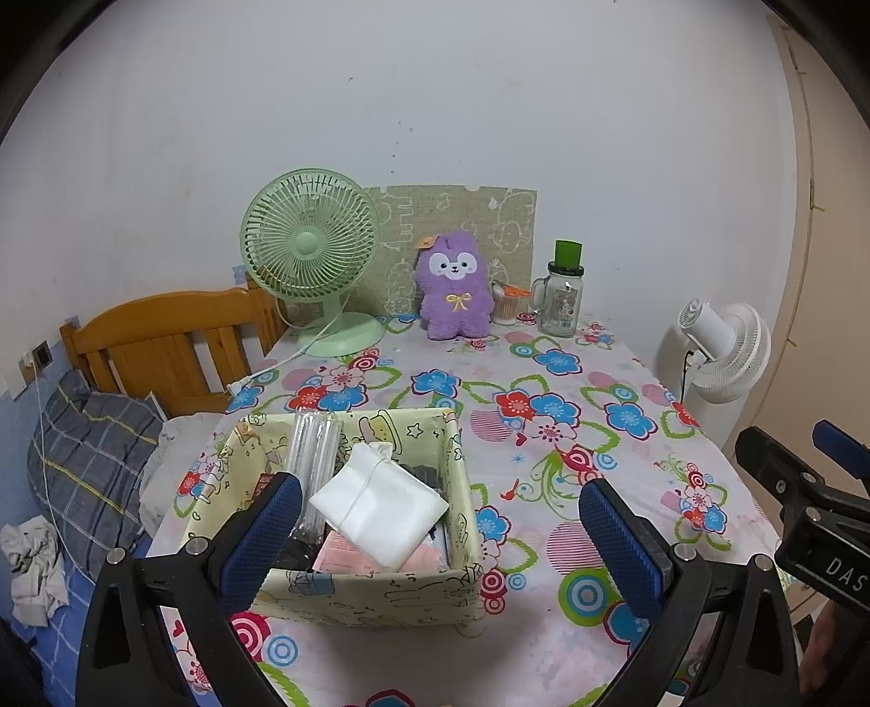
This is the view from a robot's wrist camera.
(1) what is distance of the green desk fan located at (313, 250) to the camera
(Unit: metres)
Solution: Depth: 0.438 m.
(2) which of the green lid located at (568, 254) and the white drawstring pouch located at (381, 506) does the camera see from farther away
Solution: My answer is the green lid.
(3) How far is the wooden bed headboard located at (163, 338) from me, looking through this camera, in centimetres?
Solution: The depth is 66.8 cm.
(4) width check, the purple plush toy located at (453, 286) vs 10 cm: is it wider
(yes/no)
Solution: yes
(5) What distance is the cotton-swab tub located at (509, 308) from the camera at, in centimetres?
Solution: It's about 66.9 cm away.
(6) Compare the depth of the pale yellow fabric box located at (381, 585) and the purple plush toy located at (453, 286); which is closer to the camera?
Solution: Closer: the pale yellow fabric box
